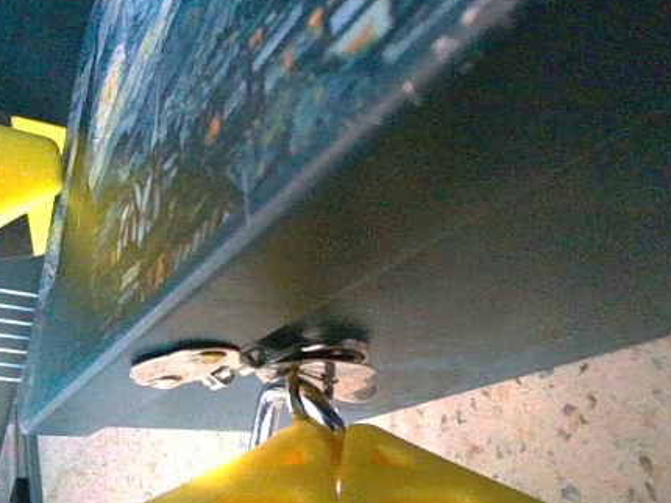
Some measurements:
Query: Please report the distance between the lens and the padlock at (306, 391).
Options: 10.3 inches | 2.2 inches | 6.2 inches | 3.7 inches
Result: 3.7 inches
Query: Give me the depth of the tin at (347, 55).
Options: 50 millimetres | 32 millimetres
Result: 50 millimetres
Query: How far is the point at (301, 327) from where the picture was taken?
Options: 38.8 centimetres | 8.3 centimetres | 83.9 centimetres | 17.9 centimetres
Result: 8.3 centimetres
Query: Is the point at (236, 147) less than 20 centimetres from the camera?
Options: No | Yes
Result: Yes
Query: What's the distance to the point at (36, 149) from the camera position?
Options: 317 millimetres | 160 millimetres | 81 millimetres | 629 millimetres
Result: 160 millimetres
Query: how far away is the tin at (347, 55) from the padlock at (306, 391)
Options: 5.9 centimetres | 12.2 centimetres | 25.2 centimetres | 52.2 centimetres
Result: 5.9 centimetres
